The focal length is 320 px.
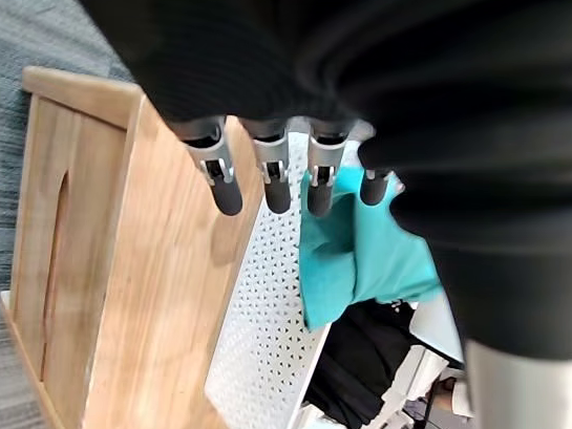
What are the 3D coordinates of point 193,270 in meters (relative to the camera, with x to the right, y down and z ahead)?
(-0.101, 0.062, 0.350)

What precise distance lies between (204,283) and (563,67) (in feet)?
1.215

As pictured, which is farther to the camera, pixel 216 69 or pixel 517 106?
pixel 216 69

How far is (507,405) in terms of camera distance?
60mm

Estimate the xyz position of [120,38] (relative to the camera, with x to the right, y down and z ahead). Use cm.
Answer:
(-3.4, -3.6, 6.9)

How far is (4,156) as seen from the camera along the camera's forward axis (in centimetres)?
61.1

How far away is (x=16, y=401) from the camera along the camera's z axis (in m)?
0.731

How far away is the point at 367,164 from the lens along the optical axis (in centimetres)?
7.2

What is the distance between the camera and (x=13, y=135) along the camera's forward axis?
2.008 ft

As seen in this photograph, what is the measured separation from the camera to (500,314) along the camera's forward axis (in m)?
0.057

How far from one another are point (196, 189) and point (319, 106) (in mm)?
253

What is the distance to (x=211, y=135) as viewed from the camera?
0.350ft

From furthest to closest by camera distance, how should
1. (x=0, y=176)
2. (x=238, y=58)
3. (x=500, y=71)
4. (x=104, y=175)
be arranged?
(x=0, y=176) → (x=104, y=175) → (x=238, y=58) → (x=500, y=71)

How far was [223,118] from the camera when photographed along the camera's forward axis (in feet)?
0.337

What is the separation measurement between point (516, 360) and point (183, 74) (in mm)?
91

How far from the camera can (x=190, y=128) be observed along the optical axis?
10.1 centimetres

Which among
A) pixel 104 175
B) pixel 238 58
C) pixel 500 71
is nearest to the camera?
pixel 500 71

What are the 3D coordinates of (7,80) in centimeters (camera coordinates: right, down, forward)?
(-48.3, -23.2, 58.7)

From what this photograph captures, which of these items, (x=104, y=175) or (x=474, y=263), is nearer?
(x=474, y=263)

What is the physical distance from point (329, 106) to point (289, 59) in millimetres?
19

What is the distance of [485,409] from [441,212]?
0.153ft

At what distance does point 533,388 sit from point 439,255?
30 mm

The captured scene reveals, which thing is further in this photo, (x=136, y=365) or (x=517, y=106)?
(x=136, y=365)
